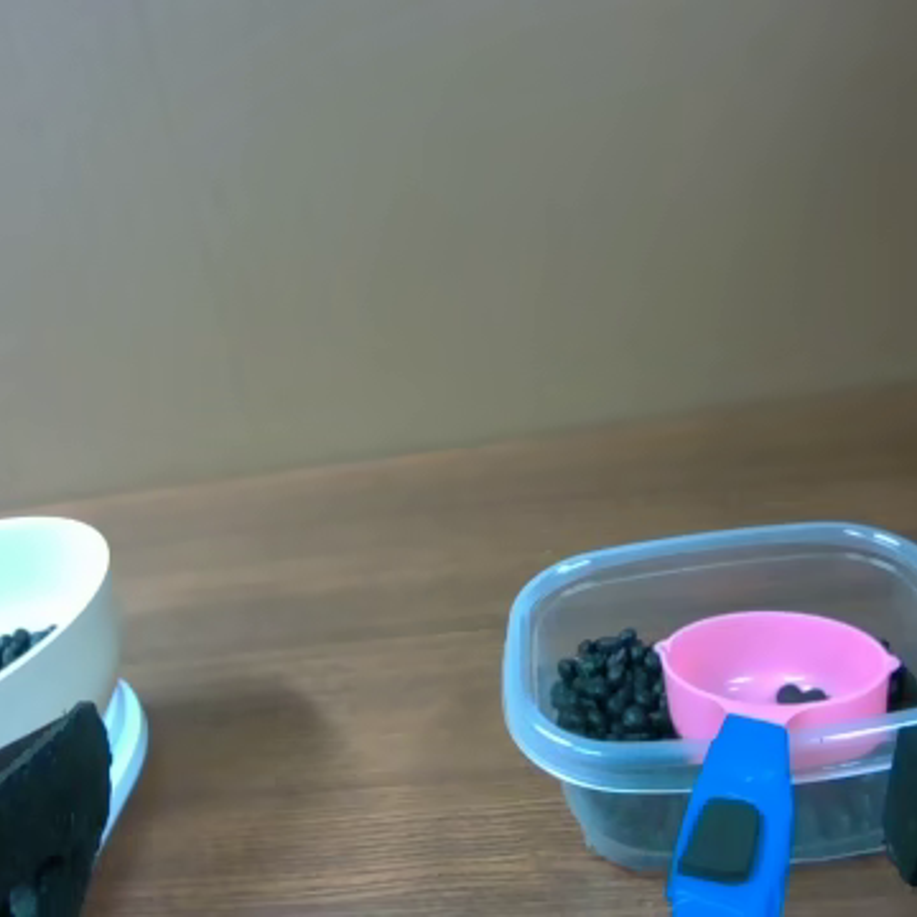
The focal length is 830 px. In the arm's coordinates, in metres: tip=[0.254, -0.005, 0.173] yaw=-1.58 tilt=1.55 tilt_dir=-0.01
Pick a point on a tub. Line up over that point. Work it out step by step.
Tub: at (584, 604)
Spot straight below the gripper: below the image
Gap right in the image ≈ 0.009 m
Gap up in the image ≈ 0.204 m
Image right, in the arm's axes = (cos(yaw), sin(yaw)) = (cos(-1.58), sin(-1.58)) = (-0.009, -1.000)
Image up, in the arm's axes = (-sin(yaw), cos(yaw)) = (1.000, -0.009)
Move = gap right × image right + gap up × image up = 0.009 × (-0.009, -1.000) + 0.204 × (1.000, -0.009) = (0.204, -0.011) m
New position = tip + move = (0.254, -0.005) + (0.204, -0.011) = (0.458, -0.016) m
Distance to move = √(0.204² + (-0.011)²) = 0.204 m
Lined up before moving (within 0.02 m)? 0.204 ≥ 0.02, so no
